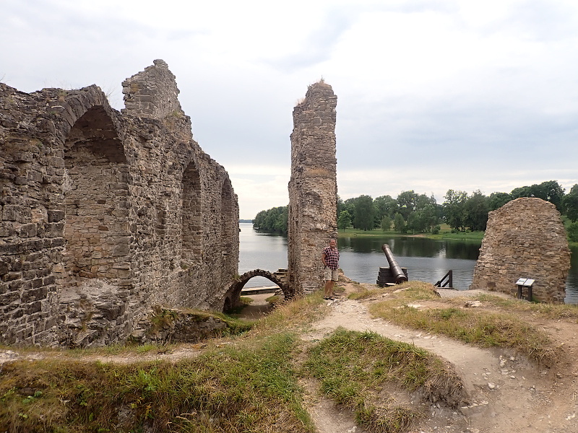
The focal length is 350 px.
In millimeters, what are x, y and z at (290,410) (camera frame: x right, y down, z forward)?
(19, 2031, 3668)

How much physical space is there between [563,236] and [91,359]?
1434 cm

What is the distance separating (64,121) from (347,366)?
16.9 feet

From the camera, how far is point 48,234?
15.8ft

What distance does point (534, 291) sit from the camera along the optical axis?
12.4m

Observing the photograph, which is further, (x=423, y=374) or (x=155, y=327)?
(x=155, y=327)

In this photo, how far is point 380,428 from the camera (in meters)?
3.52

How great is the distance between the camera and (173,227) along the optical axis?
8938mm

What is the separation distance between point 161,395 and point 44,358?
1.50 m

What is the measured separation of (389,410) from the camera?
12.2 ft

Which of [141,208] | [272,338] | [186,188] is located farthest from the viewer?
[186,188]

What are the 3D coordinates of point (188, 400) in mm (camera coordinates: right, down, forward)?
(-1075, 1982, 3775)

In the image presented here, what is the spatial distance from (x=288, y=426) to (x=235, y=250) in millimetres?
14305

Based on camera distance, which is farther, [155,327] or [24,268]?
[155,327]

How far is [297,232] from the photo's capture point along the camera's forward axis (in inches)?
543

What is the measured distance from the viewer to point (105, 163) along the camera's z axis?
261 inches

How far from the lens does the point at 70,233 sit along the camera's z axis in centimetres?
664

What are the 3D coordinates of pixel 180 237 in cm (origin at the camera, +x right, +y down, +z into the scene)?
(-295, 56, 955)

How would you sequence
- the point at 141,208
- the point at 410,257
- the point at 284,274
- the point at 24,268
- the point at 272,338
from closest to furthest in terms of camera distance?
the point at 24,268 < the point at 272,338 < the point at 141,208 < the point at 284,274 < the point at 410,257

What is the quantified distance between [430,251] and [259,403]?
49698 millimetres

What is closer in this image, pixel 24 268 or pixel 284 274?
pixel 24 268

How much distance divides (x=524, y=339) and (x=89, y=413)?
5.39 meters

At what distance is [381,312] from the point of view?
7109 millimetres
